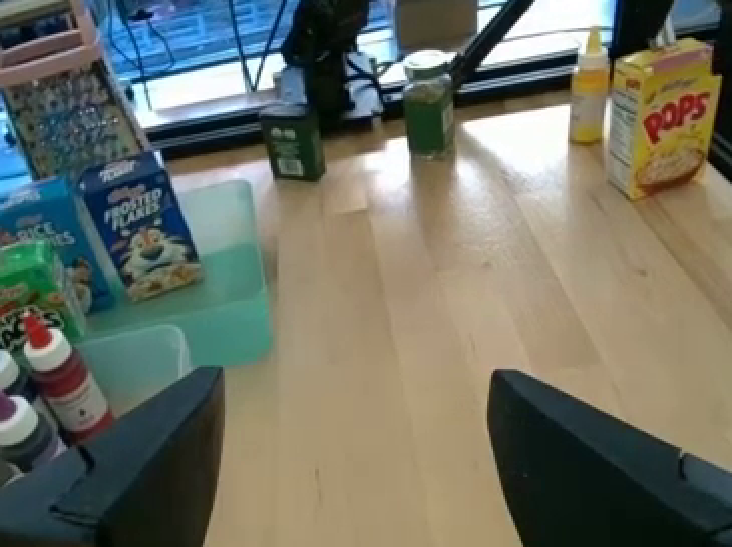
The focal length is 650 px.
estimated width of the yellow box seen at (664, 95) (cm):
8.5
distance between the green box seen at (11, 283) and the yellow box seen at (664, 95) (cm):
53.9
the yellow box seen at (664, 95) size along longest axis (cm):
13.1
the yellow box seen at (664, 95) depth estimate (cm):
53.5
